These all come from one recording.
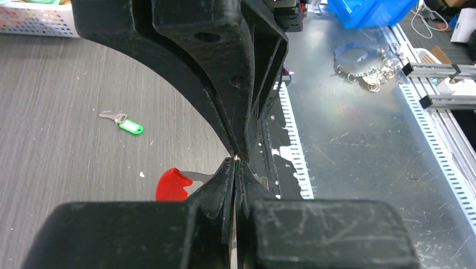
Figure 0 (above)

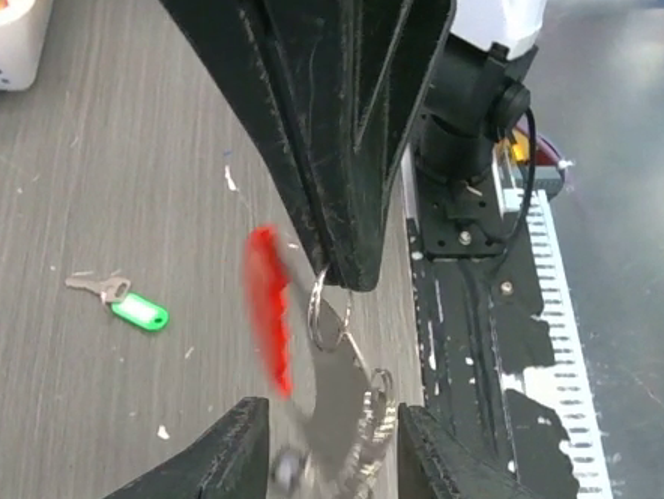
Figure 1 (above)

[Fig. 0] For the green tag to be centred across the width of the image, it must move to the right.
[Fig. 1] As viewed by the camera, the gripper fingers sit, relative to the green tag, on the right.
